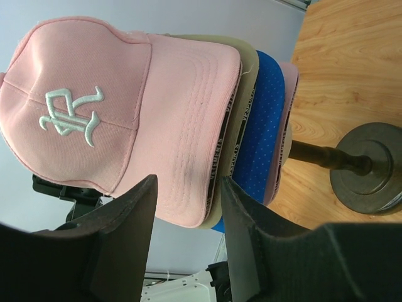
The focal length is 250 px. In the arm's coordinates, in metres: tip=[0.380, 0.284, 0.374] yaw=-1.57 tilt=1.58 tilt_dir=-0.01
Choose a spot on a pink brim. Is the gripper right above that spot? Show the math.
Pink brim: pixel (188, 151)
Spot straight below the gripper: (203, 185)
Offset right in the picture ≈ 0.006 m, ignoring height (the point only appears left of the landing spot because of the viewpoint)
Offset up in the picture ≈ 0.019 m
Picture right, in the arm's axes = (cos(yaw), sin(yaw)) = (cos(-1.57), sin(-1.57)) = (0.001, -1.000)
Picture up, in the arm's axes = (-sin(yaw), cos(yaw)) = (1.000, 0.001)
Move = offset right × picture right + offset up × picture up = 0.006 × (0.001, -1.000) + 0.019 × (1.000, 0.001) = (0.019, -0.006) m
Goal = tip + move = (0.380, 0.284) + (0.019, -0.006) = (0.399, 0.278) m
Length of the move = √(0.019² + (-0.006)²) = 0.01992 m
Lined up (within 0.02 m)? 0.01992 < 0.02, so yes
